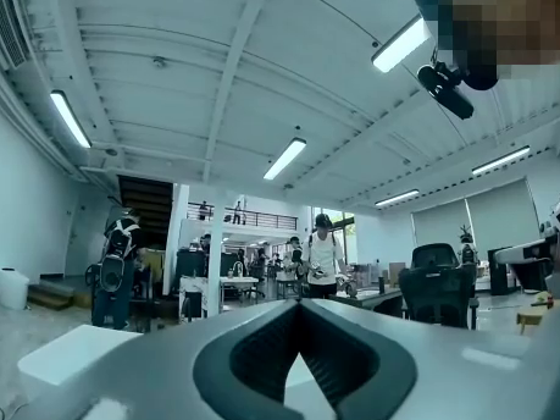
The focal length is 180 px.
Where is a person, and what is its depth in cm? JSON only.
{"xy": [322, 255], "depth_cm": 221.4}
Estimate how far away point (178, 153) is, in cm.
277.7
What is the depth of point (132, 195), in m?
3.476
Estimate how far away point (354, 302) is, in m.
1.676
